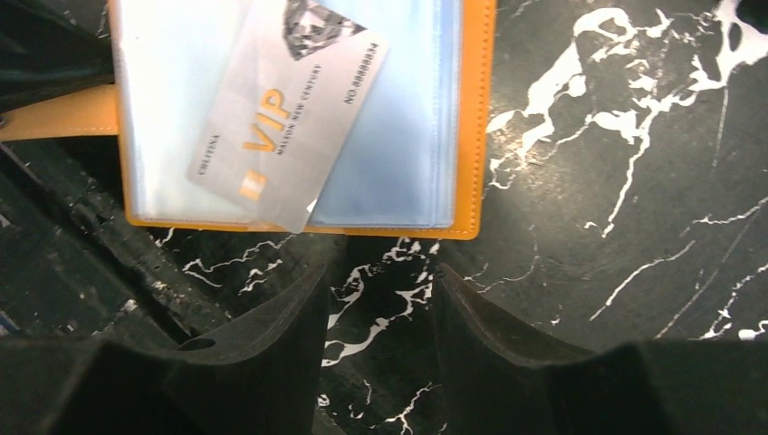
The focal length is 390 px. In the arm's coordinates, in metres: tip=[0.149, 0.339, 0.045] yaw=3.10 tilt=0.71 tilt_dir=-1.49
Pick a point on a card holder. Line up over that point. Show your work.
Card holder: pixel (91, 101)
Spot straight below the gripper: (386, 252)
Error right in the image ≈ -0.123 m
Error up in the image ≈ 0.066 m
Image right, in the arm's axes = (cos(yaw), sin(yaw)) = (cos(3.10), sin(3.10)) = (-0.999, 0.042)
Image up, in the arm's axes = (-sin(yaw), cos(yaw)) = (-0.042, -0.999)
Move = error right * image right + error up * image up = -0.123 * (-0.999, 0.042) + 0.066 * (-0.042, -0.999) = (0.120, -0.071) m
New position = tip + move = (0.149, 0.339) + (0.120, -0.071) = (0.269, 0.268) m
Distance to move = sqrt(0.120^2 + (-0.071)^2) = 0.139 m
Lined up already (within 0.02 m)? 0.139 >= 0.02, so no
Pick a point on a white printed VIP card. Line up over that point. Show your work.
White printed VIP card: pixel (308, 56)
Spot straight below the gripper: (386, 252)
Error right in the image ≈ -0.028 m
Error up in the image ≈ 0.081 m
Image right, in the arm's axes = (cos(yaw), sin(yaw)) = (cos(3.10), sin(3.10)) = (-0.999, 0.042)
Image up, in the arm's axes = (-sin(yaw), cos(yaw)) = (-0.042, -0.999)
Move = error right * image right + error up * image up = -0.028 * (-0.999, 0.042) + 0.081 * (-0.042, -0.999) = (0.025, -0.082) m
New position = tip + move = (0.149, 0.339) + (0.025, -0.082) = (0.174, 0.257) m
Distance to move = sqrt(0.025^2 + (-0.082)^2) = 0.086 m
Lined up already (within 0.02 m)? 0.086 >= 0.02, so no
